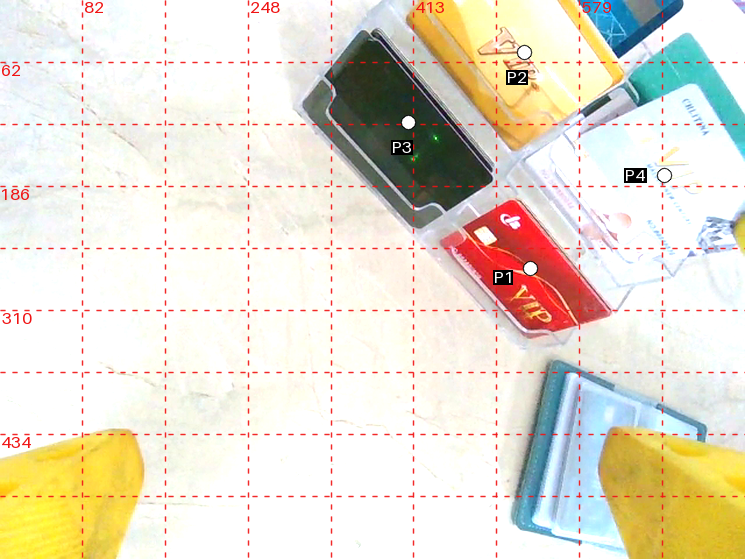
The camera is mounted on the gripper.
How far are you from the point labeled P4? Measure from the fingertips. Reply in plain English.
About 20.7 cm straight-line.
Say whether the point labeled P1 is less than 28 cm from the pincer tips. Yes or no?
Yes
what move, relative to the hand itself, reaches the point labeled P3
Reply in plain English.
Should be 2.0 cm right, 4.4 cm up and 16.6 cm forward.
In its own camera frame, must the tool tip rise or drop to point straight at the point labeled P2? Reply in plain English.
It's up.
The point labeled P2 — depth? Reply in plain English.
About 20.7 cm.
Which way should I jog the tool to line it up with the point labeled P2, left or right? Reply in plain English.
Right for the point labeled P2.
